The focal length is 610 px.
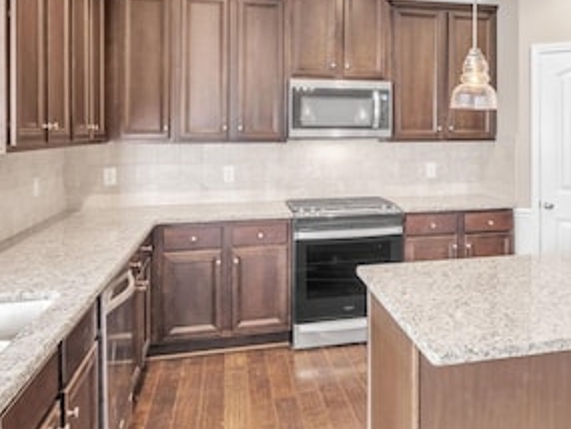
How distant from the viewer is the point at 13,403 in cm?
170

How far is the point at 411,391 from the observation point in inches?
72.8

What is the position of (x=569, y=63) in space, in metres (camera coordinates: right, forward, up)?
(1.97, 3.85, 1.04)

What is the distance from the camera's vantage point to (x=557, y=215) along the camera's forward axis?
4042 mm

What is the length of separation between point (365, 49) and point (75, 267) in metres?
2.58

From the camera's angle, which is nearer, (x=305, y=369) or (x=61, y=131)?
(x=61, y=131)

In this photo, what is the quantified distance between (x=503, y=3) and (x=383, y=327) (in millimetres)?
3197

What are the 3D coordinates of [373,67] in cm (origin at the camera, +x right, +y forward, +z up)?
(66, 440, 109)

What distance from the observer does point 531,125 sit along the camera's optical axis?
4.09m

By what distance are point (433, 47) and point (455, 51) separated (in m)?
0.19

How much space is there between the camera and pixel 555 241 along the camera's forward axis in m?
4.08

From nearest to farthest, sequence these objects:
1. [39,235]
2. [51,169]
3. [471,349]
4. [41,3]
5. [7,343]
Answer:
[471,349] → [7,343] → [41,3] → [39,235] → [51,169]

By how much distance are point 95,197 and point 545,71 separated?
332 cm

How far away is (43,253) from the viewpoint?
10.1 ft

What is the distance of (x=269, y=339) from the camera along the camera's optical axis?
4.39 m

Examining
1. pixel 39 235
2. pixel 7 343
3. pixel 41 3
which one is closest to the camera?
pixel 7 343

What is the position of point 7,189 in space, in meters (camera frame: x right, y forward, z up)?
(-1.36, 3.46, 0.15)

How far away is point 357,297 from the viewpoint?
13.9ft

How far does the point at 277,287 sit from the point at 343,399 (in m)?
1.00

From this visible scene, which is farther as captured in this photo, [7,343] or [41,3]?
[41,3]

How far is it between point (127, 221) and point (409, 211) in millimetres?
1812

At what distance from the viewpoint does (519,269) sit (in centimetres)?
229
